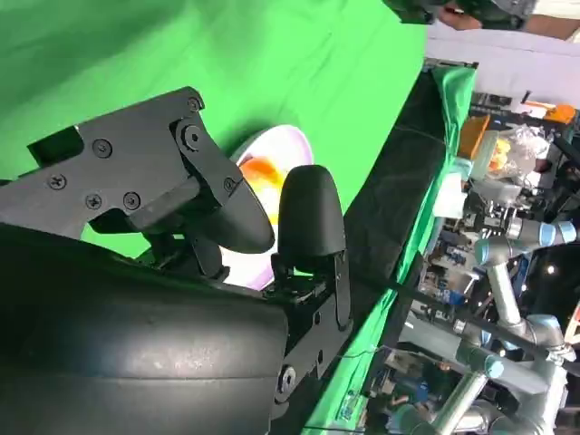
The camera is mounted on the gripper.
I'm wondering how far the surface at (159, 256) is from the surface at (265, 182).
1) 32.7 cm
2) 11.0 cm
3) 15.8 cm
4) 22.7 cm
-> 4
What's the distance from my viewpoint to the surface at (237, 230)?
1) 12.6 cm
2) 7.3 cm
-> 1
Please report the distance between the lens and the surface at (265, 182).
1) 96.0 cm
2) 58.3 cm
3) 21.5 cm
4) 35.4 cm
-> 4
What's the camera's distance to the surface at (159, 256)?
1) 8.7 cm
2) 5.6 cm
3) 13.3 cm
4) 20.4 cm
-> 3
So how far is the surface at (256, 229) from the surface at (237, 230), in centimetres?
-> 0.8 cm
In this picture, how far from the camera is the surface at (256, 229)?
1) 13.2 cm
2) 8.7 cm
-> 1
Checking: how far is the surface at (207, 96) from my camera right now?
1) 49.6 cm
2) 16.2 cm
3) 86.9 cm
4) 28.3 cm
-> 4
